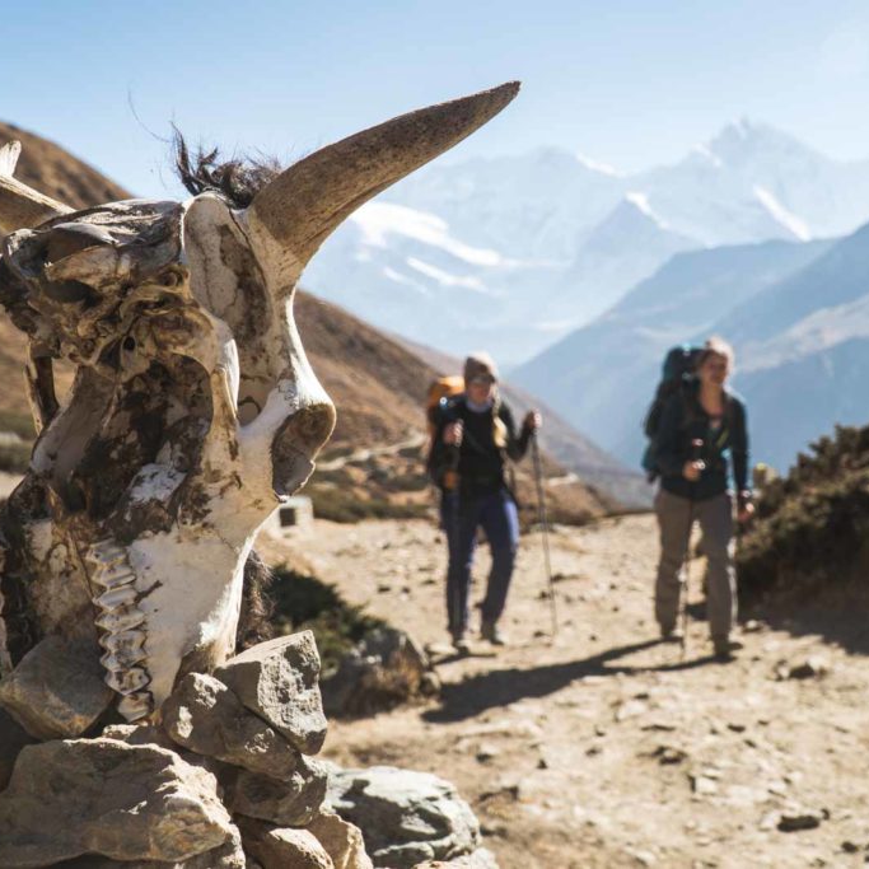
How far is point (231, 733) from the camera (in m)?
2.357
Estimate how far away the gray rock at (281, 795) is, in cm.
248.2
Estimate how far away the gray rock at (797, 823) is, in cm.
451.6
